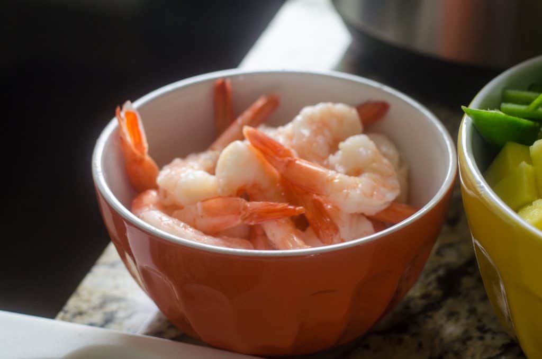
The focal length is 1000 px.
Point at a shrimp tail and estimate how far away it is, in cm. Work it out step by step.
Pixel: (232, 213)
Opposite edges: (174, 216), (304, 208)
Span in pixels = sqrt((304 - 174)^2 + (216 - 208)^2) = 130 px
True span: about 5.0 cm
Distance = focal length * true span / span in pixels = 1000 * 5.0 / 130 = 38.5 cm
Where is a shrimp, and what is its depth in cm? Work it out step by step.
Pixel: (333, 185)
Opposite edges: (246, 138), (398, 191)
Span in pixels = sqrt((398 - 246)^2 + (191 - 138)^2) = 161 px
True span: about 6.4 cm
Distance = focal length * true span / span in pixels = 1000 * 6.4 / 161 = 39.8 cm
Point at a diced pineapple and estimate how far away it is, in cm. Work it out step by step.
Pixel: (506, 161)
Opposite edges: (486, 180), (535, 142)
Span in pixels = sqrt((535 - 486)^2 + (180 - 142)^2) = 62 px
True span: about 2.3 cm
Distance = focal length * true span / span in pixels = 1000 * 2.3 / 62 = 37.1 cm
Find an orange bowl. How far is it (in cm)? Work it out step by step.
Pixel: (276, 278)
Opposite edges: (106, 224), (442, 224)
Span in pixels = 442 - 106 = 336 px
True span: about 12.5 cm
Distance = focal length * true span / span in pixels = 1000 * 12.5 / 336 = 37.2 cm
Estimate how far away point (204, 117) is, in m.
0.46
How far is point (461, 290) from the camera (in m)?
0.42
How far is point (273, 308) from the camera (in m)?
0.36
